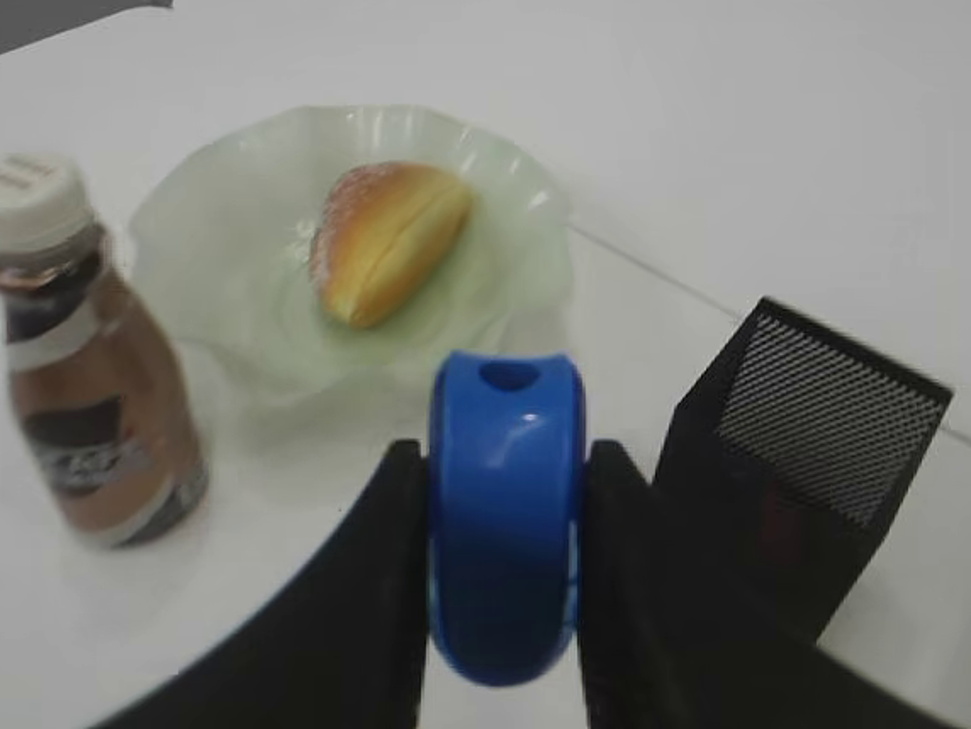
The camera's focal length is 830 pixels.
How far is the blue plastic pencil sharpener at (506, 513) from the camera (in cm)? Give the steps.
Actual size: about 4.3 cm
Opposite edges: (506, 357), (506, 687)
Size in pixels = 687 - 357 = 330 px
Distance from the camera = focal length * actual size / size in pixels = 830 * 4.3 / 330 = 10.8 cm
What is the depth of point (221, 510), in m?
0.362
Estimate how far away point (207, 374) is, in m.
0.414
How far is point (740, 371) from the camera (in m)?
0.339
